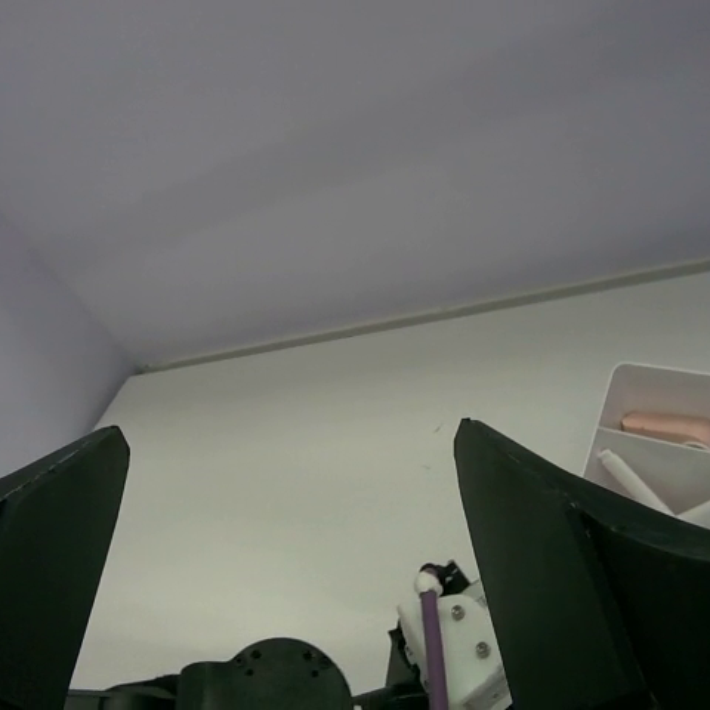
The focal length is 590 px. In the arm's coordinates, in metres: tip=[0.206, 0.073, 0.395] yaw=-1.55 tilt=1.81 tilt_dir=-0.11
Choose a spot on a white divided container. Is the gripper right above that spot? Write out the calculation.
White divided container: at (687, 477)
Going straight down, the gripper lands: below the image
Offset right in the image: about 0.146 m
Offset up in the image: about 0.163 m
Image right, in the arm's axes = (cos(yaw), sin(yaw)) = (cos(-1.55), sin(-1.55)) = (0.021, -1.000)
Image up, in the arm's axes = (-sin(yaw), cos(yaw)) = (1.000, 0.021)
Move = offset right * image right + offset up * image up = 0.146 * (0.021, -1.000) + 0.163 * (1.000, 0.021) = (0.166, -0.143) m
Goal = tip + move = (0.206, 0.073) + (0.166, -0.143) = (0.372, -0.070) m
Length of the move = sqrt(0.166^2 + (-0.143)^2) = 0.219 m
Lined up (within 0.02 m)? 0.219 >= 0.02, so no
